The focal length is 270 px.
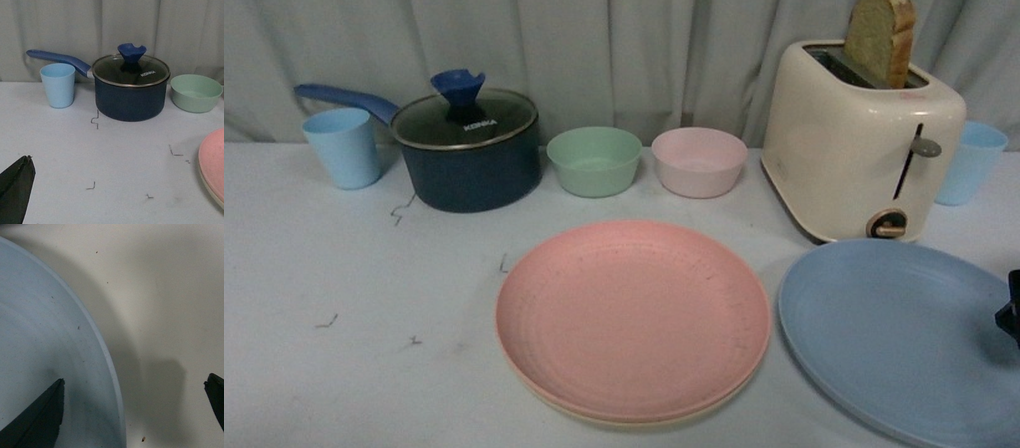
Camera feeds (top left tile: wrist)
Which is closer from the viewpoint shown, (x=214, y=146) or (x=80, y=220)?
(x=80, y=220)

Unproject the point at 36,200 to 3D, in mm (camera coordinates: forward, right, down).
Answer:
(400, -111, 130)

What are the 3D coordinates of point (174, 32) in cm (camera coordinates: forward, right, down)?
(61.1, 14.3, -18.4)

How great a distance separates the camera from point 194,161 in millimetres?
473

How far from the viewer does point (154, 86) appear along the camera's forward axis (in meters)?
0.527

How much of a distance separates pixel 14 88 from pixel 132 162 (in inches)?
15.59

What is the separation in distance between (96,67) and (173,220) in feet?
1.131

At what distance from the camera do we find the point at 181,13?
580 millimetres

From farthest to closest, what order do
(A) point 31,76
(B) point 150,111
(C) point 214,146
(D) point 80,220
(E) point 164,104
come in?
(A) point 31,76, (E) point 164,104, (B) point 150,111, (C) point 214,146, (D) point 80,220

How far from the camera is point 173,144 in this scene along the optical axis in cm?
51.1

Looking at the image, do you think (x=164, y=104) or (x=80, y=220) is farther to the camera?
(x=164, y=104)

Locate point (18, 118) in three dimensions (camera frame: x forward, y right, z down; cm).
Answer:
(58.2, -20.1, 1.3)

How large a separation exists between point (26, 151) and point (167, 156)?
0.838ft

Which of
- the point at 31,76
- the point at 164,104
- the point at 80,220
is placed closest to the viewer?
the point at 80,220

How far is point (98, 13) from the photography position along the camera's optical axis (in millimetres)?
587

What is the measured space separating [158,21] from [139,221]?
425 millimetres

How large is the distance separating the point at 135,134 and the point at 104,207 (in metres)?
0.181

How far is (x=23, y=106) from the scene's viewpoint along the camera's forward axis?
625 mm

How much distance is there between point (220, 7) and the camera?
588 millimetres

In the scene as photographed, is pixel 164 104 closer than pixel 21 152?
No

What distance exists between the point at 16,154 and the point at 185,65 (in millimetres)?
440

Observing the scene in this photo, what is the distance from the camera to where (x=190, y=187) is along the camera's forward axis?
1.384ft

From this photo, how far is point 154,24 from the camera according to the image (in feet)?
1.966
